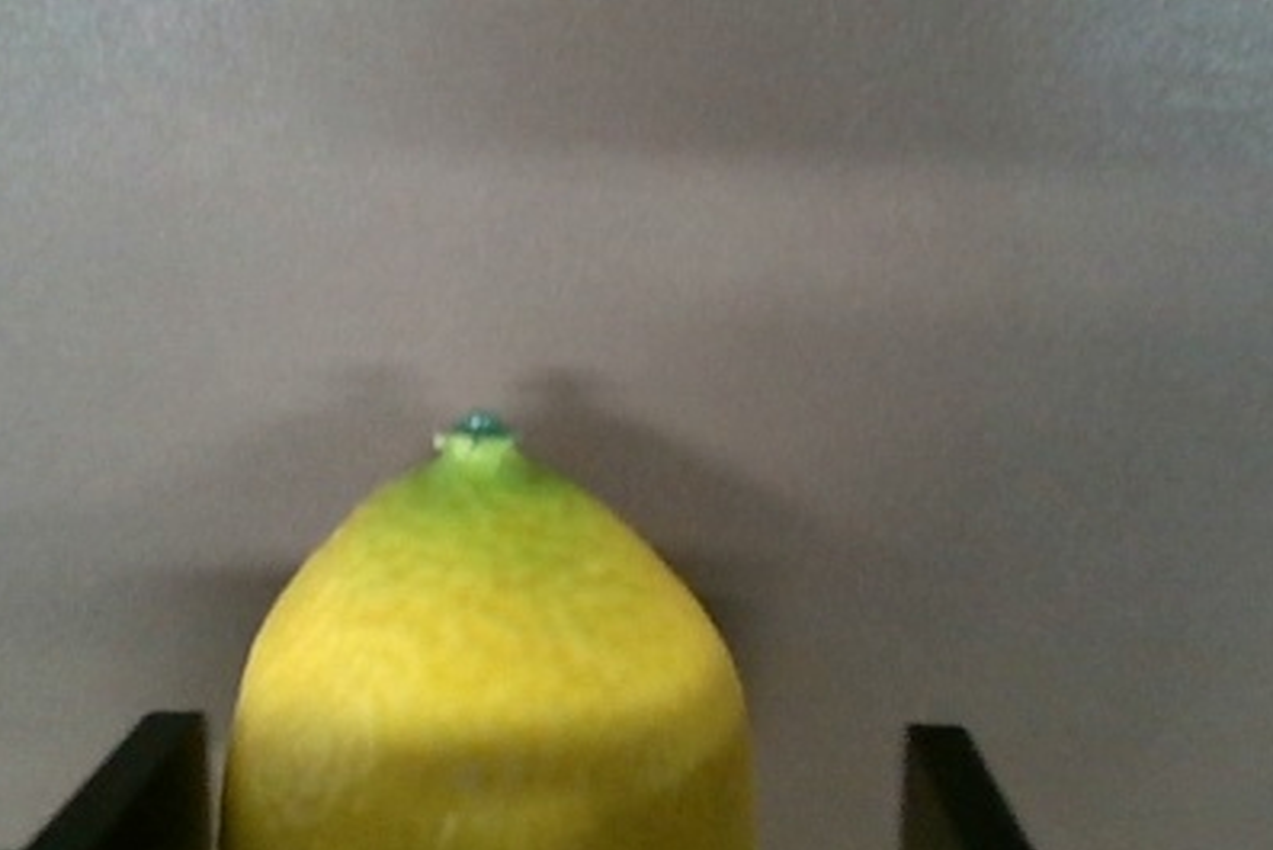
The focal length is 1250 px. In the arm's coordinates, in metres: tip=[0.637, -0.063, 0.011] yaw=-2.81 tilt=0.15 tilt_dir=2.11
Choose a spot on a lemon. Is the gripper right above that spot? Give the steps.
Lemon: pixel (485, 816)
Going straight down, the gripper lands at: (557, 788)
Offset right in the picture ~ -0.005 m
Offset up in the picture ~ 0.025 m (measured in the arm's xy plane; from this camera angle, the point appears below the landing spot)
Picture right, in the arm's axes = (cos(yaw), sin(yaw)) = (cos(-2.81), sin(-2.81)) = (-0.946, -0.326)
Picture up, in the arm's axes = (-sin(yaw), cos(yaw)) = (0.326, -0.946)
Move = offset right * picture right + offset up * picture up = -0.005 * (-0.946, -0.326) + 0.025 * (0.326, -0.946) = (0.013, -0.022) m
Target = tip + move = (0.637, -0.063) + (0.013, -0.022) = (0.650, -0.085) m
Length of the move = sqrt(0.013**2 + (-0.022)**2) = 0.026 m
Lined up (within 0.02 m)? 0.026 >= 0.02, so no
